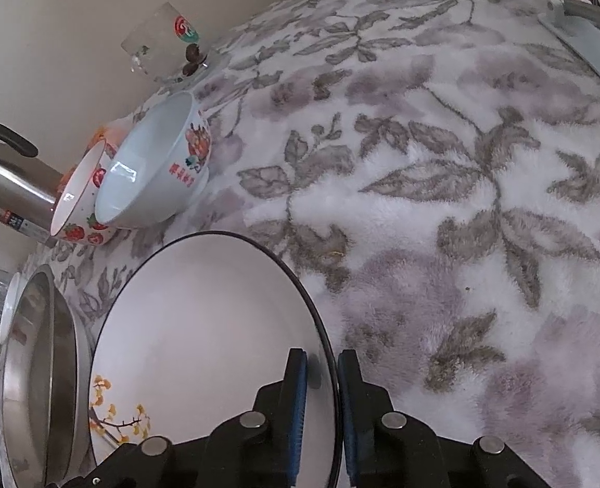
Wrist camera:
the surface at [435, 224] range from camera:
130 mm
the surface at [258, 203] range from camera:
192 mm
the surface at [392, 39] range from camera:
207 mm
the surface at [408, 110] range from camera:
165 mm
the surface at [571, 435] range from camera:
67 mm
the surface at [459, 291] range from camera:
113 mm
